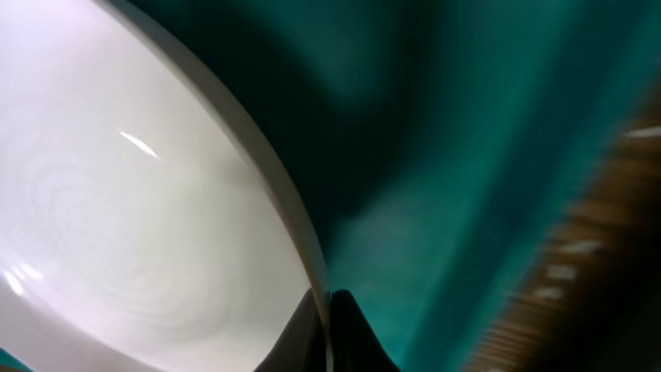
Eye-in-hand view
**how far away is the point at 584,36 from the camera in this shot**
3.1 inches

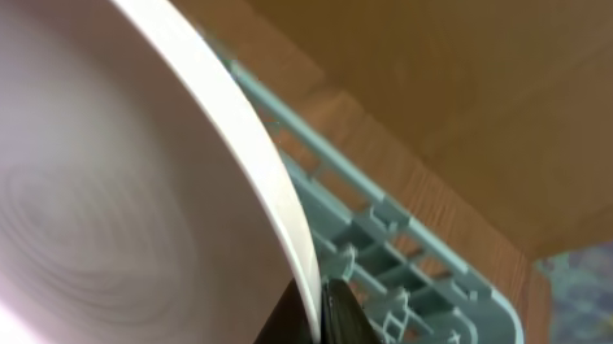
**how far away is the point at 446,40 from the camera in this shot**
17.1 inches

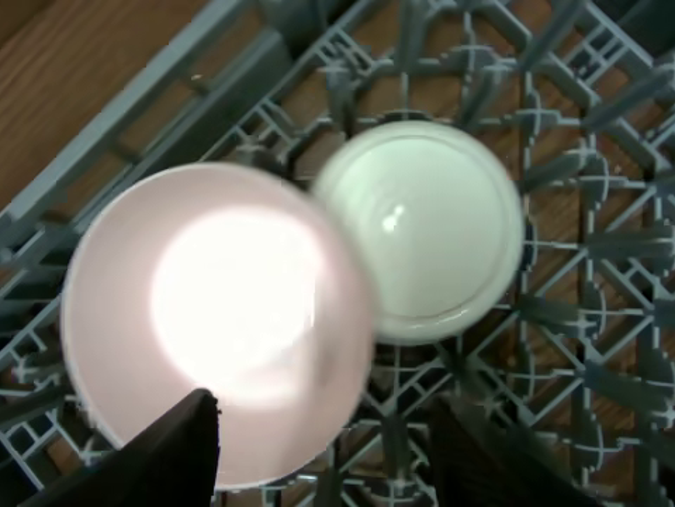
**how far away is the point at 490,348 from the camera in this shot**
10.9 inches

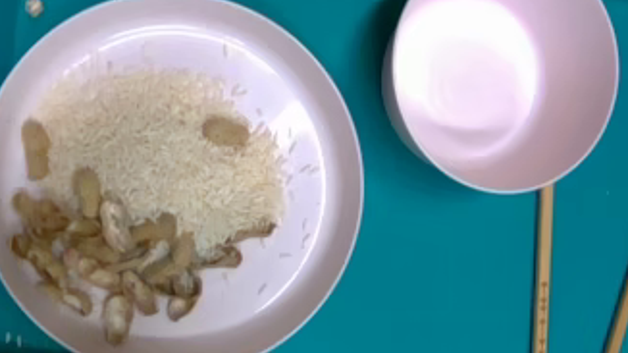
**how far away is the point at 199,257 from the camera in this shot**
12.1 inches

